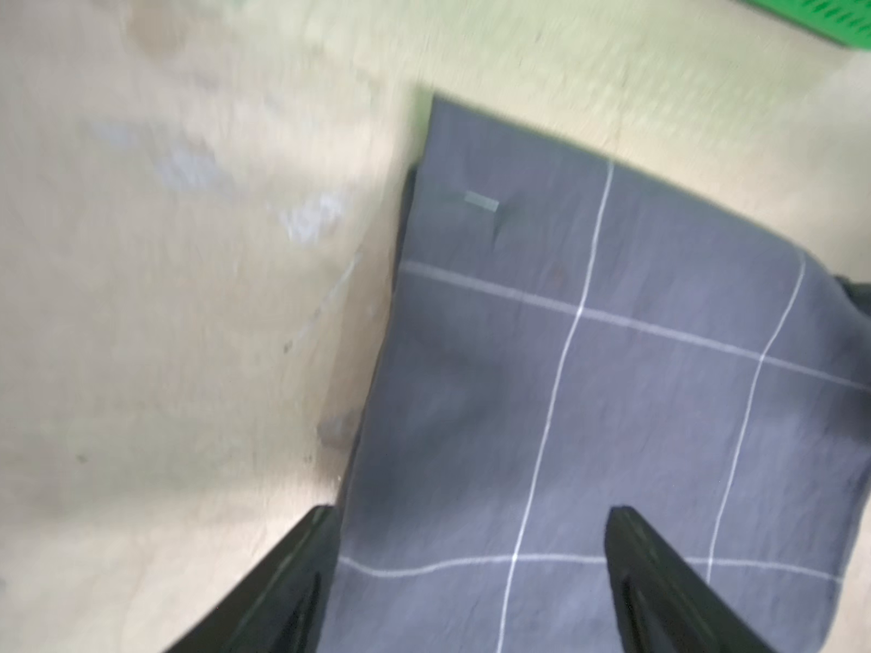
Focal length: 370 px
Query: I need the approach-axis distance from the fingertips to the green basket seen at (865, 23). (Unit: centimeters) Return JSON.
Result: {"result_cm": 13.3}
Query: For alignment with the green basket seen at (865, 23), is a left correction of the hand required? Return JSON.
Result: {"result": false}
